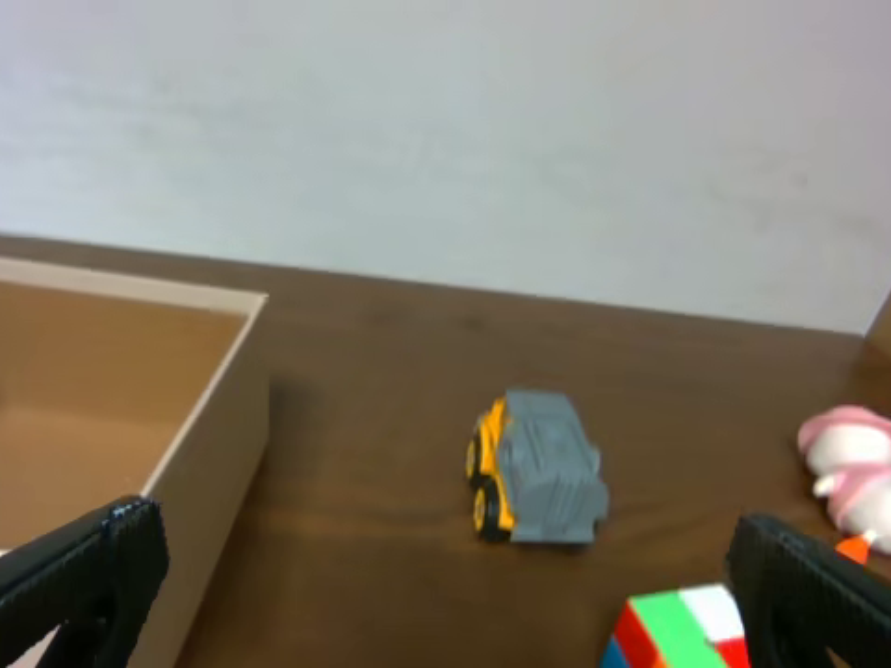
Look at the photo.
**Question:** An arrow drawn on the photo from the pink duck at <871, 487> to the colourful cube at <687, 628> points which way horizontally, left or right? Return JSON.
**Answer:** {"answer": "left"}

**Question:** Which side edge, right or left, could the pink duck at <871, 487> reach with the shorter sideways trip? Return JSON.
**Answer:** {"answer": "right"}

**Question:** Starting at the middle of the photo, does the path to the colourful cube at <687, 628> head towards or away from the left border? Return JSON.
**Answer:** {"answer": "away from"}

